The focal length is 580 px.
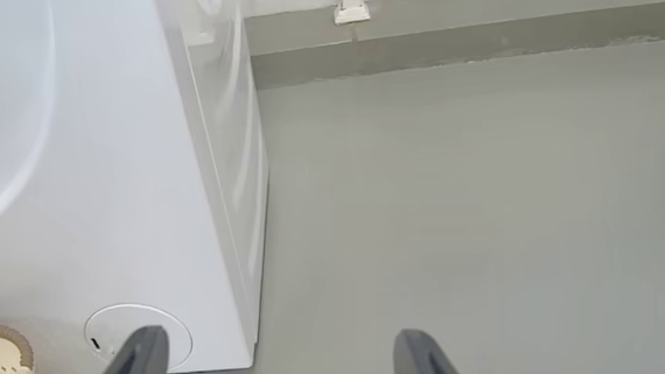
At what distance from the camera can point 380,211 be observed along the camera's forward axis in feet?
2.670

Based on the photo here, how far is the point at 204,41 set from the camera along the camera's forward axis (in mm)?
499

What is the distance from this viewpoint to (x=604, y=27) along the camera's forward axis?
1.193 meters

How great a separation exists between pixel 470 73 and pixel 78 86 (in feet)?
2.968

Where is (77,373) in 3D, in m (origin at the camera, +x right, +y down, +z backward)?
(-0.264, 0.194, -0.560)

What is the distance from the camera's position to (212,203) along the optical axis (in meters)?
0.462

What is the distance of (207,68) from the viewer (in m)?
0.498

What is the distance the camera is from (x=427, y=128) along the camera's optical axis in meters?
0.997

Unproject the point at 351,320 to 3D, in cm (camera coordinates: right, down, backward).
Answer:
(2.3, 15.0, -63.8)

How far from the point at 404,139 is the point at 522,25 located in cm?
39.2

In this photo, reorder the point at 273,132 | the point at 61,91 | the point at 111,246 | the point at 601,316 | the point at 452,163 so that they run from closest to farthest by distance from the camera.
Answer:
the point at 61,91
the point at 111,246
the point at 601,316
the point at 452,163
the point at 273,132

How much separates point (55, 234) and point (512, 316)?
46.4 cm

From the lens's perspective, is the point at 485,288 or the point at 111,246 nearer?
the point at 111,246

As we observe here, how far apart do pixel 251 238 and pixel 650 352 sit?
16.12 inches

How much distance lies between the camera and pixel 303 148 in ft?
3.241

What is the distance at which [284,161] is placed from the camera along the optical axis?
0.960 meters

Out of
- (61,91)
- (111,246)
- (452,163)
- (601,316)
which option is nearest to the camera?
(61,91)

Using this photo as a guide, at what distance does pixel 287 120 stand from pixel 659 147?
58.7cm

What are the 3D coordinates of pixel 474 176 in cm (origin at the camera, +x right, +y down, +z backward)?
(20.2, -1.3, -86.2)

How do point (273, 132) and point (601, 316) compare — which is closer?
point (601, 316)

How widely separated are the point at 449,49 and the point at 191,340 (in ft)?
2.827

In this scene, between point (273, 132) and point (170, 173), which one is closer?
point (170, 173)

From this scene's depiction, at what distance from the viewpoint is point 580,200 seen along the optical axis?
787 millimetres
